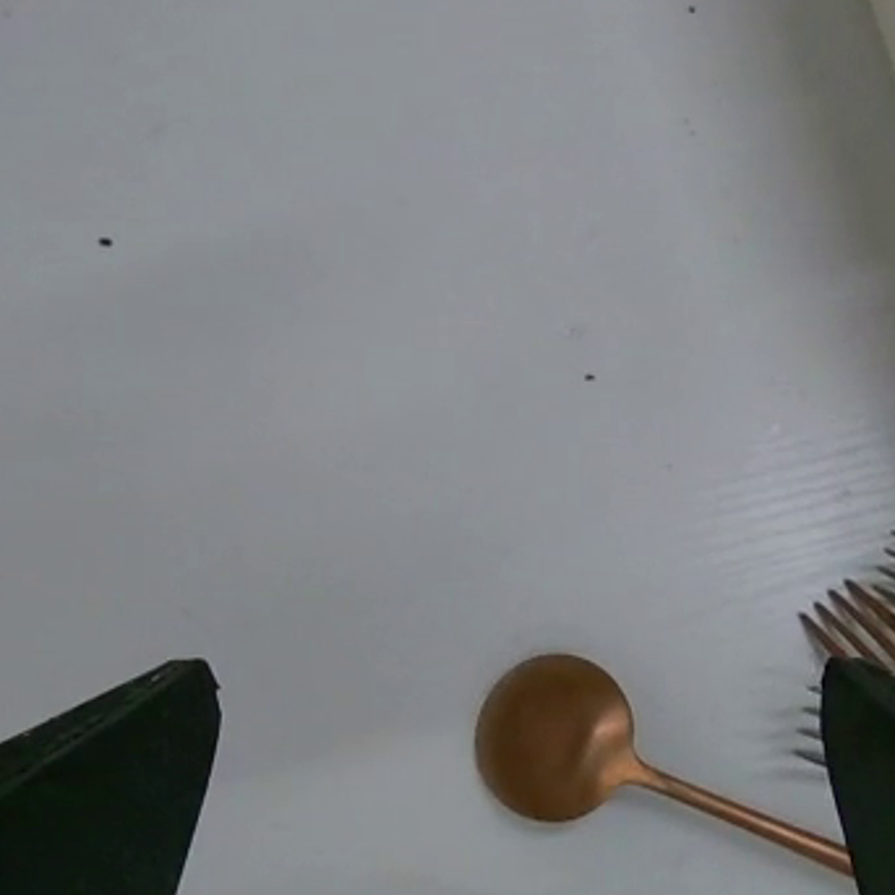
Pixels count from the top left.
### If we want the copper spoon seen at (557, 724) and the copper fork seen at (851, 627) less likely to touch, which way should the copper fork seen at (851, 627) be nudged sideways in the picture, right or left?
right

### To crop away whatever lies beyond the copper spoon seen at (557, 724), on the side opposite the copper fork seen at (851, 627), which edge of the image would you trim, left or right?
left

